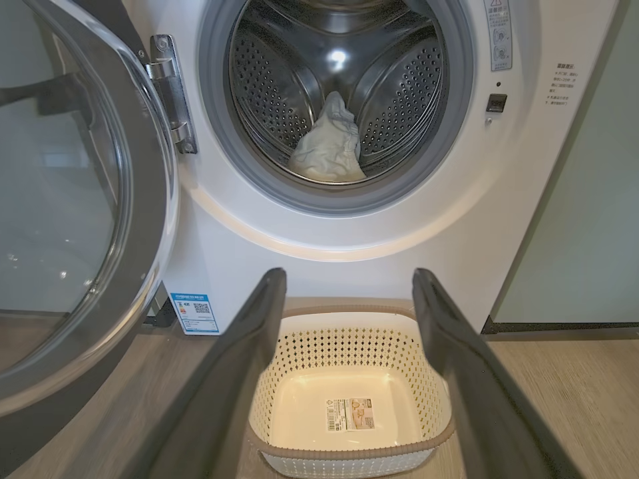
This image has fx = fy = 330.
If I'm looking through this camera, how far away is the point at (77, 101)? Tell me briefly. The camera is separated from the point at (77, 101) by 28.8cm.
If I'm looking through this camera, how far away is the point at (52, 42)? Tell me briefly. The camera is separated from the point at (52, 42) by 25.2cm.
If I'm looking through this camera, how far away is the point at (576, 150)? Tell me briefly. The camera is separated from the point at (576, 150) by 39.4cm.
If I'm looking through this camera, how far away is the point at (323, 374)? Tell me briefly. The camera is separated from the point at (323, 374) by 63.1cm.
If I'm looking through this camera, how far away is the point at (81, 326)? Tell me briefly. The camera is separated from the point at (81, 326) by 31.1cm.
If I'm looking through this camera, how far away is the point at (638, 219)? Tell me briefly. The camera is separated from the point at (638, 219) by 45.0cm.
